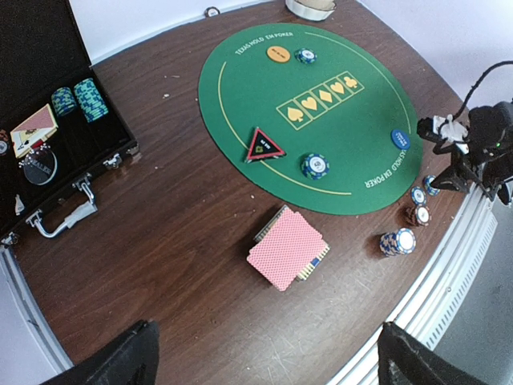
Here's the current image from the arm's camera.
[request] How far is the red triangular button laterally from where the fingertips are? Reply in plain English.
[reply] 0.4 centimeters to the left to line up with the red triangular button.
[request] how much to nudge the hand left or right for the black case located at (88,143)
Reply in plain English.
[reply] 28.0 centimeters to the left, approximately.
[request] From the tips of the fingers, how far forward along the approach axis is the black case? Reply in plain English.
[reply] Looks like 29.8 centimeters.
